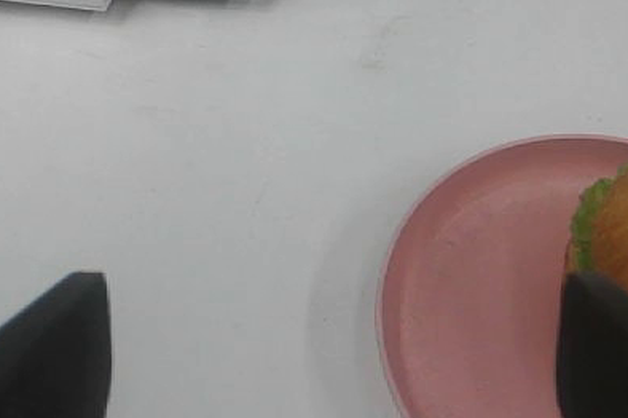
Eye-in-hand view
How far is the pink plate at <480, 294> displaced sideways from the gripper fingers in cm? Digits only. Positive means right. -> 7.3
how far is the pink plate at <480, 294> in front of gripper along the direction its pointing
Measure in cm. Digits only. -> 22.3
